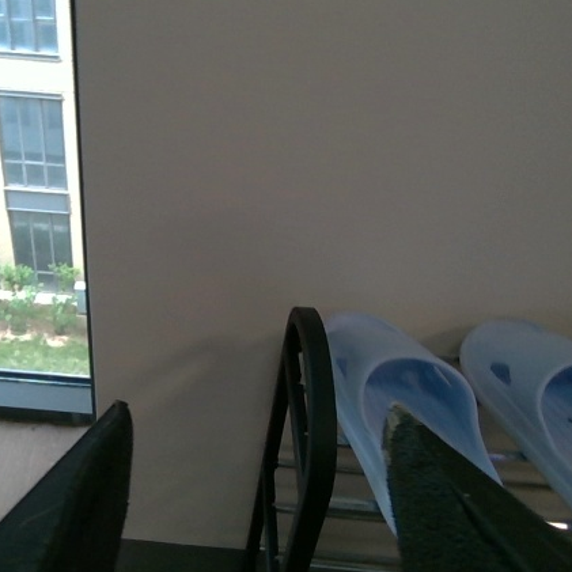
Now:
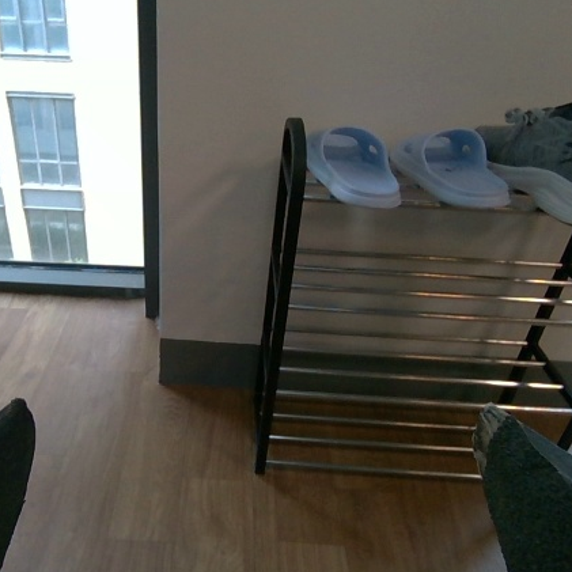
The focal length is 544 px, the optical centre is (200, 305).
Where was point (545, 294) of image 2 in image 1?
hidden
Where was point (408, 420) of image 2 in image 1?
hidden
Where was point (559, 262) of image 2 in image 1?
hidden
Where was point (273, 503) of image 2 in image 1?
hidden
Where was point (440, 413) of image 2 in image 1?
hidden
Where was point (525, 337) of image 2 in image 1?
hidden
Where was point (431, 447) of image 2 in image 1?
hidden
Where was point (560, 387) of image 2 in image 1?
hidden
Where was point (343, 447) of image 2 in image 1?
hidden
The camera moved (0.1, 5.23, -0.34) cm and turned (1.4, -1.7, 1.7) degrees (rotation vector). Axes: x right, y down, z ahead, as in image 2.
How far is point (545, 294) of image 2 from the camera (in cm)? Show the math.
Match in image 1: hidden, so can't triangulate
Estimated depth: about 89.2 cm
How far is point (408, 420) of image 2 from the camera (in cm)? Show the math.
Match in image 1: hidden, so can't triangulate
Estimated depth: about 92.7 cm
